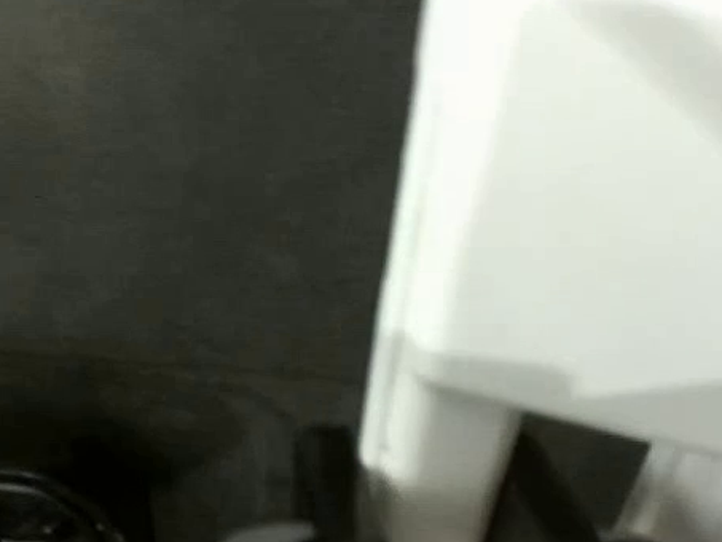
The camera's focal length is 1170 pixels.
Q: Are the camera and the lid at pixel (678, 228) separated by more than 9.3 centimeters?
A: yep
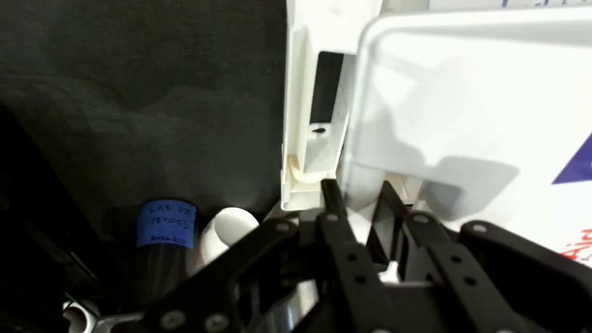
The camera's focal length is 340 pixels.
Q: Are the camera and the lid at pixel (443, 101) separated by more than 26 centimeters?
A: nope
